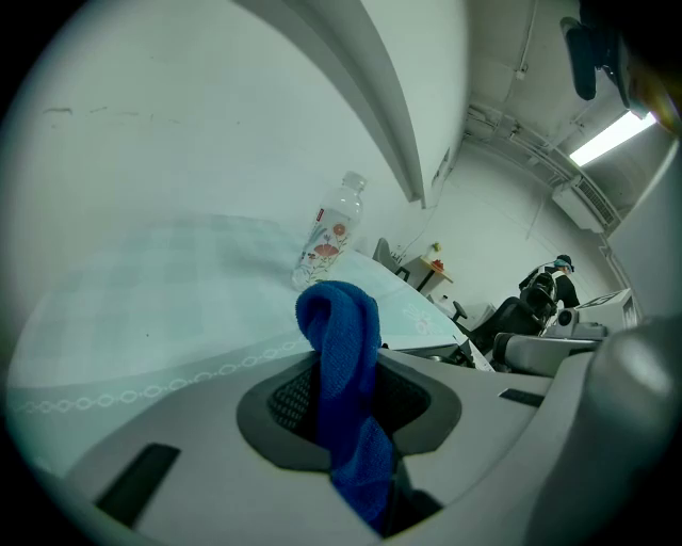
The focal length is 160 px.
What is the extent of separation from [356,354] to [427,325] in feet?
1.459

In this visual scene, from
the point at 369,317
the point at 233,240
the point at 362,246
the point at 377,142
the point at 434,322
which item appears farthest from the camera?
the point at 362,246

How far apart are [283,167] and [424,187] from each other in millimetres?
1625

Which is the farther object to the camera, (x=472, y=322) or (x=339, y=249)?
(x=472, y=322)

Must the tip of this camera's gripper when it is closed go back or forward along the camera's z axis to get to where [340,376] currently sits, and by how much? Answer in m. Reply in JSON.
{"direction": "back", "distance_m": 0.028}

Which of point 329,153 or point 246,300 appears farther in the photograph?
point 329,153

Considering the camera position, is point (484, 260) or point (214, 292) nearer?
point (214, 292)

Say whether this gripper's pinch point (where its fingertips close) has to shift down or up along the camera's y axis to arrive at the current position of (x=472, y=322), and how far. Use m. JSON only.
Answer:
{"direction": "down", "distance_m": 0.842}

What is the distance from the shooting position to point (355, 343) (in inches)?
3.46

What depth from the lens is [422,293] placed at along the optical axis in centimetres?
268.7

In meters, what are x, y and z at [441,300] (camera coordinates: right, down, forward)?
(1.748, 0.486, 2.513)

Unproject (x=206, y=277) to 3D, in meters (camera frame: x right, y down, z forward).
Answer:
(-0.222, 0.009, 0.220)

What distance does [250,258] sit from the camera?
0.323 metres

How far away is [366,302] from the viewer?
9.9 cm

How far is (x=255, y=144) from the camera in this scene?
358mm

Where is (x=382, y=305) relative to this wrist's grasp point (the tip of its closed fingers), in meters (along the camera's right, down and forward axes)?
(0.101, 0.035, 0.306)

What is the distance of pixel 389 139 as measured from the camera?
0.821 meters

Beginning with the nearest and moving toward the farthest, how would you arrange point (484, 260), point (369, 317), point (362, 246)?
point (369, 317) → point (362, 246) → point (484, 260)

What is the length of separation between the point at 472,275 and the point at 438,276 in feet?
1.931

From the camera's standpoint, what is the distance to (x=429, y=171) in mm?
1360

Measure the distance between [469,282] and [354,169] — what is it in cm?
268.8

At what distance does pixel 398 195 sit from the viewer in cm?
148.7

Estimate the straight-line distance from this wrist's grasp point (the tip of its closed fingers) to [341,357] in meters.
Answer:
0.028

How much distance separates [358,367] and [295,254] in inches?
15.42

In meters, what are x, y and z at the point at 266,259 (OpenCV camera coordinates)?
(-0.170, -0.029, 0.350)

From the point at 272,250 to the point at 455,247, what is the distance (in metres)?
2.865

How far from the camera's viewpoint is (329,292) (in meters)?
0.100
